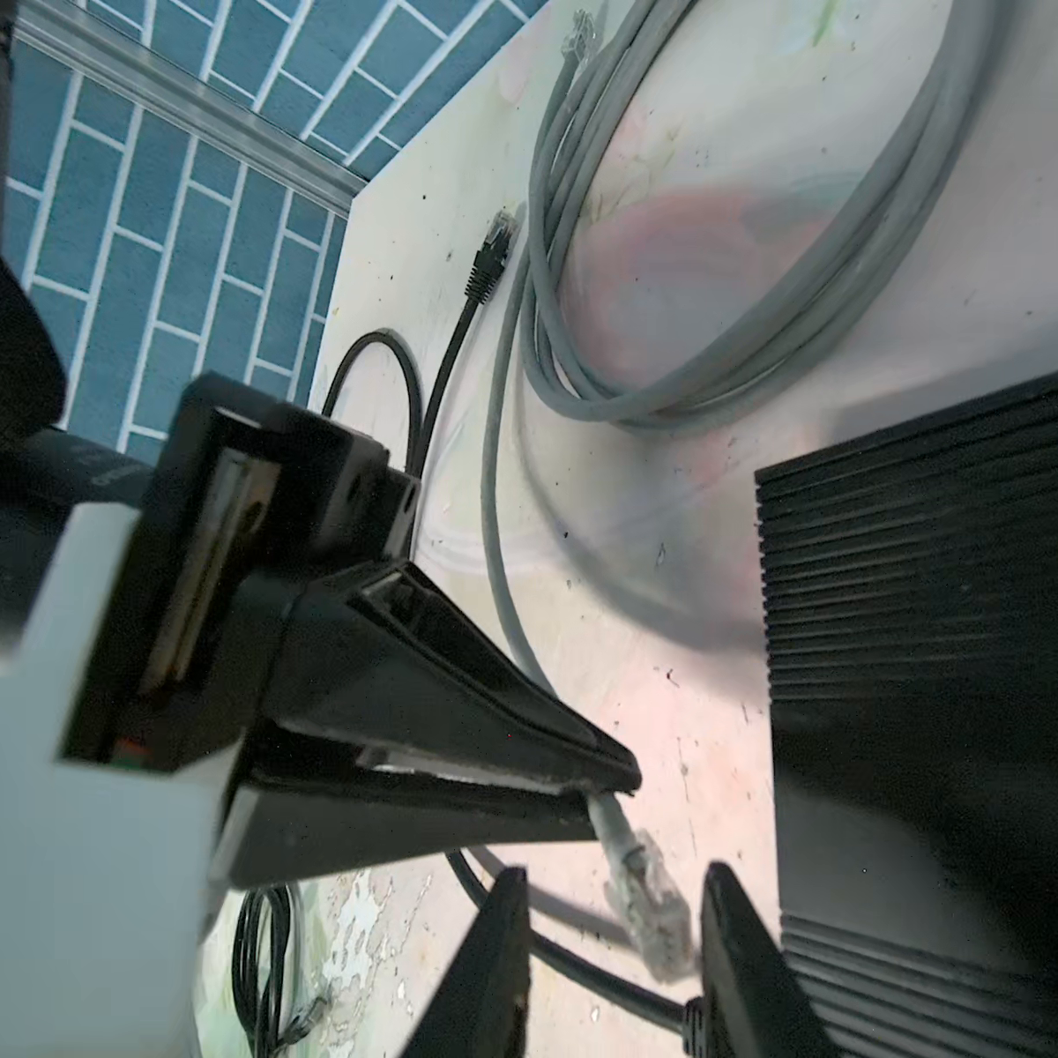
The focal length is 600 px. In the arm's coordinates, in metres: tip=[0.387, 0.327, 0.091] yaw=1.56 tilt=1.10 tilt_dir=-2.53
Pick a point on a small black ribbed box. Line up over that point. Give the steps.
Small black ribbed box: pixel (962, 687)
Going straight down, the gripper lands at: (651, 885)
Error right in the picture ≈ 0.043 m
Error up in the picture ≈ 0.029 m
Picture right, in the arm's axes = (cos(yaw), sin(yaw)) = (cos(1.56), sin(1.56)) = (0.011, 1.000)
Picture up, in the arm's axes = (-sin(yaw), cos(yaw)) = (-1.000, 0.011)
Move = error right · picture right + error up · picture up = 0.043 · (0.011, 1.000) + 0.029 · (-1.000, 0.011) = (-0.029, 0.043) m
Goal = tip + move = (0.387, 0.327) + (-0.029, 0.043) = (0.358, 0.370) m
Distance to move = √((-0.029)² + 0.043²) = 0.052 m
Lined up to begin with (within 0.02 m)? 0.052 ≥ 0.02, so no
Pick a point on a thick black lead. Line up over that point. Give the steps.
Thick black lead: pixel (597, 971)
Going straight down, the gripper lands at: (651, 885)
Error right in the picture ≈ -0.081 m
Error up in the picture ≈ -0.036 m
Picture right, in the arm's axes = (cos(yaw), sin(yaw)) = (cos(1.56), sin(1.56)) = (0.011, 1.000)
Picture up, in the arm's axes = (-sin(yaw), cos(yaw)) = (-1.000, 0.011)
Move = error right · picture right + error up · picture up = -0.081 · (0.011, 1.000) + (-0.036) · (-1.000, 0.011) = (0.035, -0.081) m
Goal = tip + move = (0.387, 0.327) + (0.035, -0.081) = (0.422, 0.246) m
Distance to move = √(0.035² + (-0.081)²) = 0.088 m
Lined up to begin with (within 0.02 m)? 0.088 ≥ 0.02, so no
